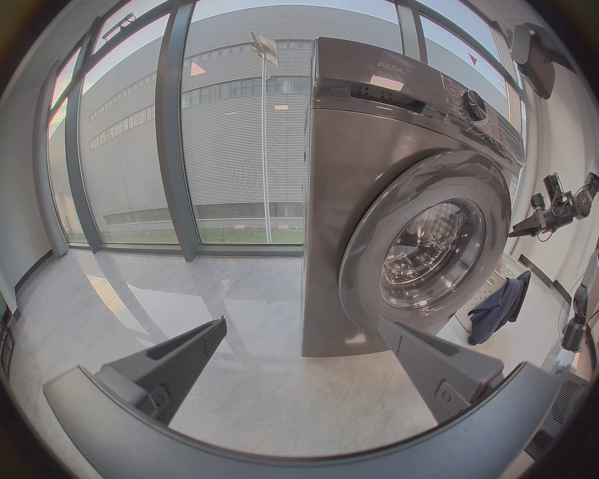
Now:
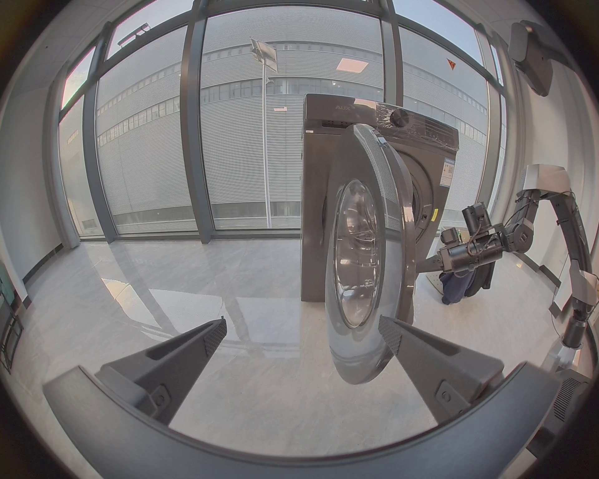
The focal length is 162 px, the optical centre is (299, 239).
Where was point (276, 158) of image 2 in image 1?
[277, 160]
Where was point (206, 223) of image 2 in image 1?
[190, 237]
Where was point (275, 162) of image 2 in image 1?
[275, 165]
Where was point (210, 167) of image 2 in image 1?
[193, 170]
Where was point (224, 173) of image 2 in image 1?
[209, 177]
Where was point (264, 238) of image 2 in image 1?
[258, 257]
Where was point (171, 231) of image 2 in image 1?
[155, 244]
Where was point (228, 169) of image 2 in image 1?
[214, 173]
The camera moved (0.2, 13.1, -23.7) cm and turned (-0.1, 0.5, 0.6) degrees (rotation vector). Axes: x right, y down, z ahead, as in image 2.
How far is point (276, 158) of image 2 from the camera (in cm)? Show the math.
Same point in image 1: (277, 160)
Lens distortion: too large to triangulate
Estimated depth ≈ 113.1 cm
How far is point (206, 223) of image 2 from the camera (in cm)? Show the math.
Same point in image 1: (190, 237)
Lens distortion: too large to triangulate
Estimated depth ≈ 125.9 cm
